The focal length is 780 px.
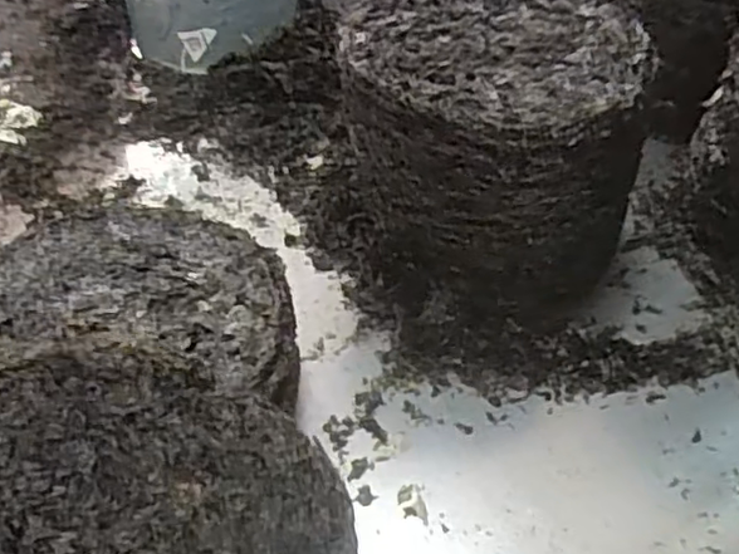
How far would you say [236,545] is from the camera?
0.332 m

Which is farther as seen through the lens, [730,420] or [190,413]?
[730,420]

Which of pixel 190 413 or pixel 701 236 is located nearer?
pixel 190 413

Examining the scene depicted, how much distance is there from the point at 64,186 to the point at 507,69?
1.309 feet

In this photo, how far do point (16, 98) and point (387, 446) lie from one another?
513mm

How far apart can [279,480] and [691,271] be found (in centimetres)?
41.6

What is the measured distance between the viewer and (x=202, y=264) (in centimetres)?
51.6

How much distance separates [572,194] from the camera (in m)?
0.487

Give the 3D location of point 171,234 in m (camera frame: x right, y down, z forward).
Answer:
(-0.134, -0.028, 0.531)

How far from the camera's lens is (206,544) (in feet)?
1.074

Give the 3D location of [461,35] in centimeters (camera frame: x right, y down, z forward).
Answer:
(6.0, -15.6, 51.1)

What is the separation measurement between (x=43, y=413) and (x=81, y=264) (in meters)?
0.205

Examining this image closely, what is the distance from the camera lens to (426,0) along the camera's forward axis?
54.3cm

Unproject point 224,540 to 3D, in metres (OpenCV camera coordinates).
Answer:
(-0.062, 0.113, 0.330)

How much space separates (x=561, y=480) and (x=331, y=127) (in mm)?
386

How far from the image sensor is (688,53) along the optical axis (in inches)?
26.94

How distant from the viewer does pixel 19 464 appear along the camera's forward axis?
0.313 meters

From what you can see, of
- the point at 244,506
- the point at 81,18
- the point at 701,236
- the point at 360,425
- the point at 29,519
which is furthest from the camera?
the point at 81,18

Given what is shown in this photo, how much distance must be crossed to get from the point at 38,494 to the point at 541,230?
33.5cm

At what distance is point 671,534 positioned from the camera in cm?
47.3

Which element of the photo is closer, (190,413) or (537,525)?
(190,413)

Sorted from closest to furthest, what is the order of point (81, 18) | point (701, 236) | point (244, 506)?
point (244, 506) → point (701, 236) → point (81, 18)

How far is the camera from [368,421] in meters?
0.524
